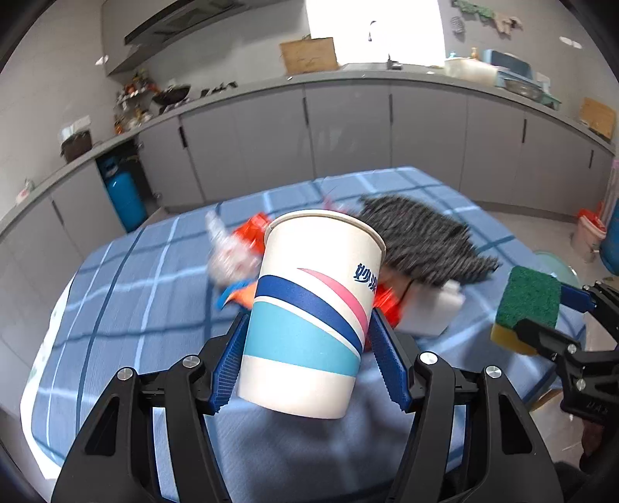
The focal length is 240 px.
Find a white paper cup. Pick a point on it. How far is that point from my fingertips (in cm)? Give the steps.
Where the fingertips would meet: at (306, 316), depth ≈ 13.1 cm
White paper cup: at (321, 264), depth ≈ 9.5 cm
Ahead = object depth − fingertip depth = 9.5 − 13.1 = -3.6 cm
Right of the fingertips ≈ 0.6 cm
Down from the fingertips ≈ -3.1 cm
Straight-line distance = √(ahead² + right² + down²) = √((-3.6)² + 0.6² + (-3.1)²) = 4.8 cm
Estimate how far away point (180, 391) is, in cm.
5.7
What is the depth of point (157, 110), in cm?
148.9
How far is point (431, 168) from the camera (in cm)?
111.4
